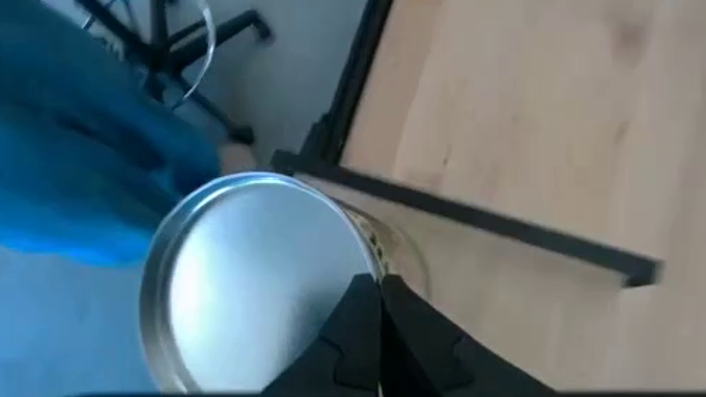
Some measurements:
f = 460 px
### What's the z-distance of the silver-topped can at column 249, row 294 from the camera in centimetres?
12.3 centimetres

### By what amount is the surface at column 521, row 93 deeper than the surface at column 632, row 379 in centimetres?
7.3 centimetres

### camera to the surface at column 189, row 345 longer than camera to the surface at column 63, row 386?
no

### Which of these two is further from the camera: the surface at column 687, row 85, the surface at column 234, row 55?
the surface at column 234, row 55

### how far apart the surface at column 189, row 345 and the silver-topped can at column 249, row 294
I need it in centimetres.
2.4 centimetres

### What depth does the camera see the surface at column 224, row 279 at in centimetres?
12.5 centimetres

